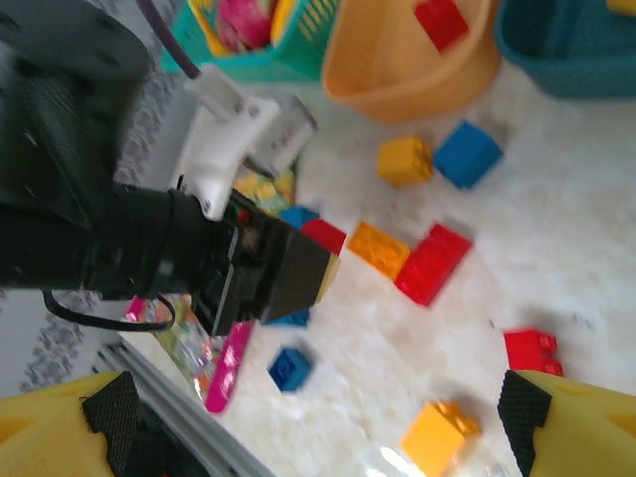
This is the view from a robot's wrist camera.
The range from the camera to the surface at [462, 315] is 29.9 centimeters.
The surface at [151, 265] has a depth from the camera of 18.9 centimeters.
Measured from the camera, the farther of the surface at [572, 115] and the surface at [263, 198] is the surface at [263, 198].
